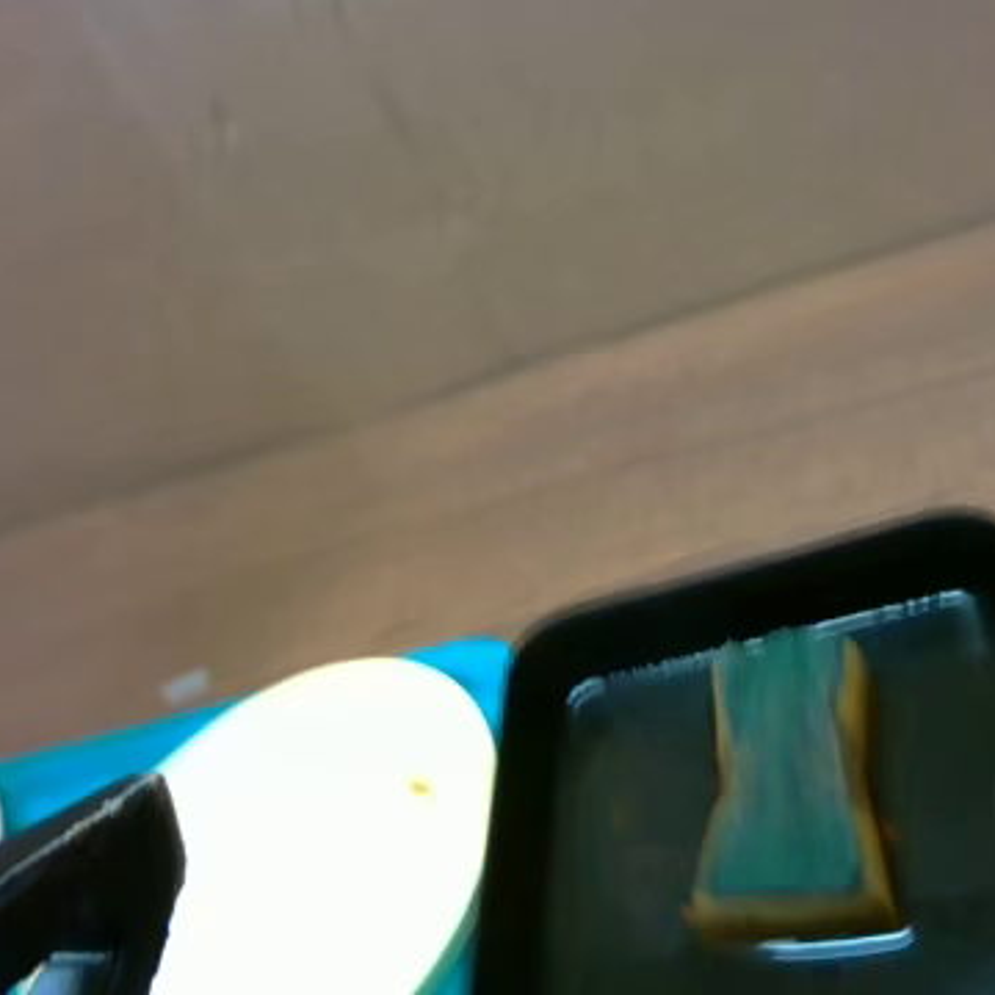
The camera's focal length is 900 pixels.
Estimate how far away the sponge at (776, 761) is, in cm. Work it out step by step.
Real span ~ 9.4 cm
Edges: (762, 638), (796, 938)
Apparent span = sqrt((796 - 762)**2 + (938 - 638)**2) = 302 px
Distance from the camera = focal length * real span / apparent span = 900 * 9.4 / 302 = 28.0 cm
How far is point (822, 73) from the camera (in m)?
0.531
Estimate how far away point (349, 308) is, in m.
0.633
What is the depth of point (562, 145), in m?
0.561
